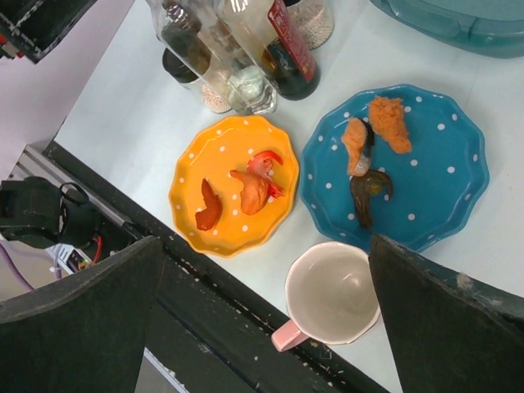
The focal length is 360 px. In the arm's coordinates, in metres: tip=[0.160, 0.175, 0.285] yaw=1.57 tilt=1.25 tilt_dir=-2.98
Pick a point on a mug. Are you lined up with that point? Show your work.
Mug: pixel (330, 296)
Spot straight below the gripper: (380, 291)
Error right in the image ≈ -0.045 m
Error up in the image ≈ -0.006 m
Image right, in the arm's axes = (cos(yaw), sin(yaw)) = (cos(1.57), sin(1.57)) = (0.001, 1.000)
Image up, in the arm's axes = (-sin(yaw), cos(yaw)) = (-1.000, 0.001)
Move = error right * image right + error up * image up = -0.045 * (0.001, 1.000) + (-0.006) * (-1.000, 0.001) = (0.006, -0.045) m
Target = tip + move = (0.160, 0.175) + (0.006, -0.045) = (0.166, 0.130) m
Length of the move = sqrt(0.006^2 + (-0.045)^2) = 0.045 m
Lined up (within 0.02 m)? 0.045 >= 0.02, so no
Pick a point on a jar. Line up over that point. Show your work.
Jar: pixel (321, 28)
Spot straight below the gripper: (380, 291)
Error right in the image ≈ -0.038 m
Error up in the image ≈ 0.341 m
Image right, in the arm's axes = (cos(yaw), sin(yaw)) = (cos(1.57), sin(1.57)) = (0.001, 1.000)
Image up, in the arm's axes = (-sin(yaw), cos(yaw)) = (-1.000, 0.001)
Move = error right * image right + error up * image up = -0.038 * (0.001, 1.000) + 0.341 * (-1.000, 0.001) = (-0.341, -0.038) m
Target = tip + move = (0.160, 0.175) + (-0.341, -0.038) = (-0.181, 0.137) m
Length of the move = sqrt((-0.341)^2 + (-0.038)^2) = 0.343 m
Lined up before moving (within 0.02 m)? 0.343 >= 0.02, so no
